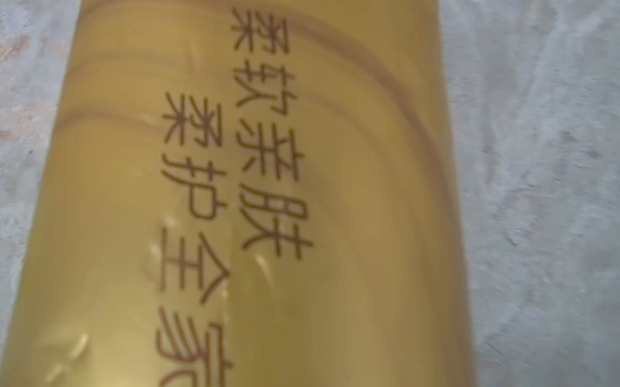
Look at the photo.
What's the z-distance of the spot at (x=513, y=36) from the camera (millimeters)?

The depth is 242mm.

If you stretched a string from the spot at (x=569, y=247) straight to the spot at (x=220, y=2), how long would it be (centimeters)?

Roughly 20.3cm in a straight line.

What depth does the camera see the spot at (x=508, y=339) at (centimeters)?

19.2cm.

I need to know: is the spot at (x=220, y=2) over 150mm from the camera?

No.

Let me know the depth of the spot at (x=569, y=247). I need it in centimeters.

The depth is 20.9cm.

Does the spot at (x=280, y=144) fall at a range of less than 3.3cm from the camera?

No.

